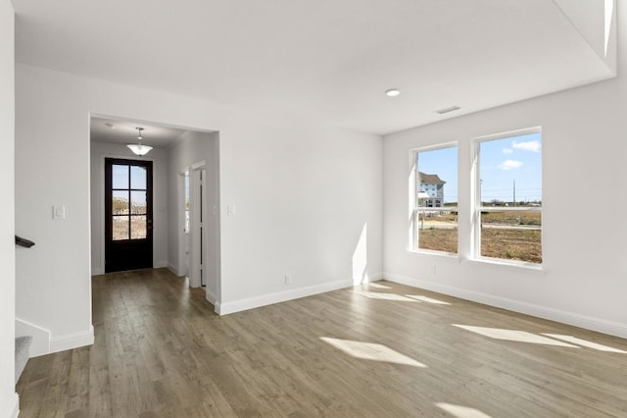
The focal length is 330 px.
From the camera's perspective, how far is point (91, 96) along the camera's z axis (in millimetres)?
3289

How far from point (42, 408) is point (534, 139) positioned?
5361mm

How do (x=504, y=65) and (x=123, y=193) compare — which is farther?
(x=123, y=193)

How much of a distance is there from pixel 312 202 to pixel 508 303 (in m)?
2.92

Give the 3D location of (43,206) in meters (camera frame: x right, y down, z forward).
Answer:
(-2.49, -0.02, 3.05)

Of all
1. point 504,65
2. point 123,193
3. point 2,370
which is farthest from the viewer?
point 123,193

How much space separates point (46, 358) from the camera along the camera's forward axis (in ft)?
9.66

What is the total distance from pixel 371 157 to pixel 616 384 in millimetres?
4180

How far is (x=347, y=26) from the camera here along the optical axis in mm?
2367

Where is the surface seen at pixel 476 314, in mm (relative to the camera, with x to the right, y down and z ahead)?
(1986, 1282, 4031)

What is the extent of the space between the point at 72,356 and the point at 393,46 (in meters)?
3.85

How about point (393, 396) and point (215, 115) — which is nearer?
point (393, 396)

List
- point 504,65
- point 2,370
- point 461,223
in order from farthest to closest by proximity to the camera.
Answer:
point 461,223, point 504,65, point 2,370

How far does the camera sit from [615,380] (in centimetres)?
252

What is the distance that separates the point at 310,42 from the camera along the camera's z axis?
2.58m

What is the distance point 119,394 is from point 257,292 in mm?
2140

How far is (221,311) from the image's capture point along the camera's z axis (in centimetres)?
409

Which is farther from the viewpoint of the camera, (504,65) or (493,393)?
(504,65)

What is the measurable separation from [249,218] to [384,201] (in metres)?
2.64

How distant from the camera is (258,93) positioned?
3.75m

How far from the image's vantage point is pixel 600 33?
286 cm

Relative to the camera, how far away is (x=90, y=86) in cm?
329

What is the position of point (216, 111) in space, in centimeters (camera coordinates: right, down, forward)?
(-120, -120, 408)
